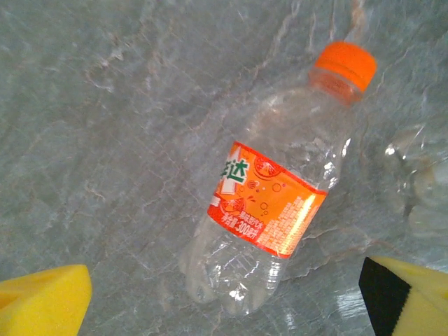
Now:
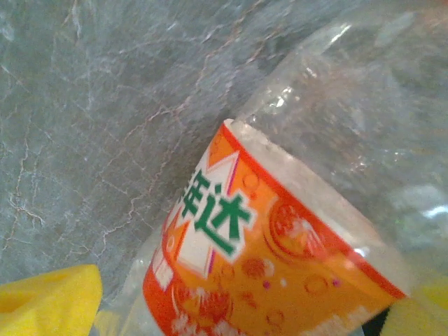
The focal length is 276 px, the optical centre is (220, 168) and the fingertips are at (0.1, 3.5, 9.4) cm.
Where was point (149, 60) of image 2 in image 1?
[183, 103]
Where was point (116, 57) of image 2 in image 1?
[166, 102]
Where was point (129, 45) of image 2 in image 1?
[174, 96]
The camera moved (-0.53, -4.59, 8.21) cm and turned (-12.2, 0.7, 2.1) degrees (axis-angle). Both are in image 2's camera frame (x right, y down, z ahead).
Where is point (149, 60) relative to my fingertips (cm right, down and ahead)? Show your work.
In image 1: (183, 103)
Lens distortion: small
Without the rotation = (183, 103) rotated by (12.2, -0.7, -2.1) degrees = (173, 38)
Shift in x = 173 − 149 = 24 px
Pixels from centre = 173 − 220 = -47 px
Depth = (focal length × move right − pixels from centre × move ahead) ÷ shift = (276 × (-0.53) − (-47) × 8.21) ÷ 24 = (-146.28 − (-385.87)) ÷ 24 = 239.59 ÷ 24 = 10.0 cm
Right of the camera = (x − centre x) × depth ÷ focal length = (149 − 220) × 10.0 ÷ 276 = -2.6 cm
Down from the camera = (y − centre y) × depth ÷ focal length = (60 − 168) × 10.0 ÷ 276 = -3.9 cm
Offset = (right, down, depth) − fingertips = (-2.6, -3.9, 10.0) − (0.1, 3.5, 9.4) = (-2.7, -7.4, 0.6) cm
If I closed now, would that point be between the fingertips? no
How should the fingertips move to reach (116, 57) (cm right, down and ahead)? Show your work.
In image 1: (166, 102)
Lens distortion: small
Without the rotation = (166, 102) rotated by (12.2, -0.7, -2.1) degrees = (154, 38)
Shift in x = 154 − 116 = 38 px
Pixels from centre = 154 − 220 = -66 px
Depth = (focal length × move right − pixels from centre × move ahead) ÷ shift = (276 × (-0.53) − (-66) × 8.21) ÷ 38 = (-146.28 − (-541.86)) ÷ 38 = 395.58 ÷ 38 = 10.4 cm
Right of the camera = (x − centre x) × depth ÷ focal length = (116 − 220) × 10.4 ÷ 276 = -3.9 cm
Down from the camera = (y − centre y) × depth ÷ focal length = (57 − 168) × 10.4 ÷ 276 = -4.2 cm
Offset = (right, down, depth) − fingertips = (-3.9, -4.2, 10.4) − (0.1, 3.5, 9.4) = (-4.0, -7.7, 1.0) cm
If I closed now, would that point be between the fingertips? no
